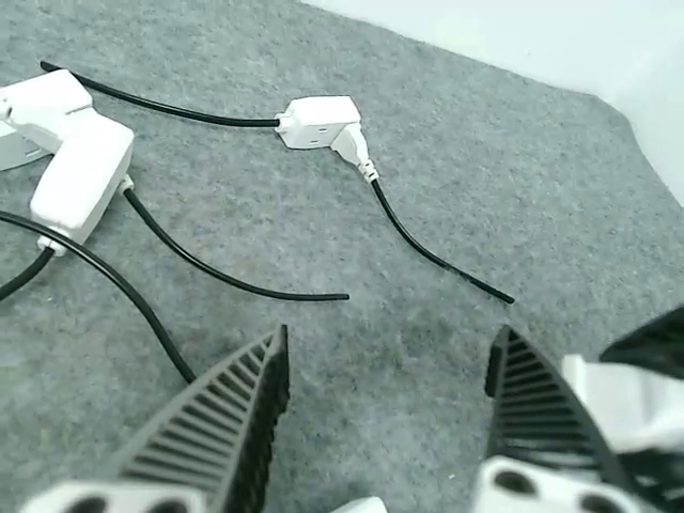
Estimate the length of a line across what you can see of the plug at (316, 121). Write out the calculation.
True size ≈ 3.2 cm
Endpoints: (315, 98), (319, 148)
Size in pixels = √((319 - 315)² + (148 - 98)²) = 50 px
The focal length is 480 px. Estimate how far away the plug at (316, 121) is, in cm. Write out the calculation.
Depth = focal length × true size / size in pixels = 480 × 3.2 / 50 = 30.7 cm
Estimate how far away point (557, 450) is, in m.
0.077
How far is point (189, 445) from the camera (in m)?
0.082
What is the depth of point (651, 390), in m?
0.100
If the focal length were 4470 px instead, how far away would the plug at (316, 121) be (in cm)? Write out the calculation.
Depth = focal length × true size / size in pixels = 4470 × 3.2 / 50 = 286.1 cm
